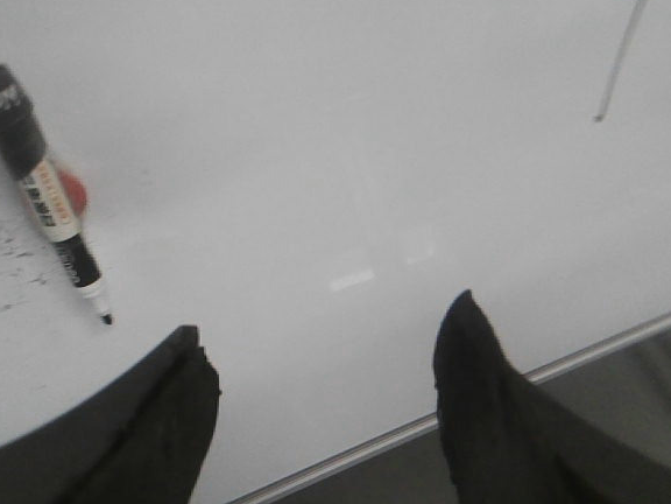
**Which one's nearer, the surface at column 273, row 53 or the surface at column 458, row 191?**
The surface at column 273, row 53.

**Guess how far the marker at pixel column 46, row 191 is from the lens. No need to be exact. Spell it out.**
Twenty-six centimetres.

**How far are the marker at pixel column 46, row 191 and the surface at column 273, row 53 from each other? No need to be exact. Spell it out.**
Thirteen centimetres.

**From where the camera is, is the surface at column 147, row 25 the more distant one compared to the surface at column 482, row 242?**
No.

**Depth reading at the surface at column 96, row 426? No need to be exact. Spell it out.**
Eight centimetres.

**Depth to the surface at column 514, row 501, please. No need to be exact. Spell it out.**
Eight centimetres.

**Give me the depth of the surface at column 531, row 474. No need to be exact. Spell it out.**
Eight centimetres.

**Give an estimate of the distance between the surface at column 458, row 191 and the surface at column 514, row 501. No need to be exact. Spell it out.**
Thirty centimetres.

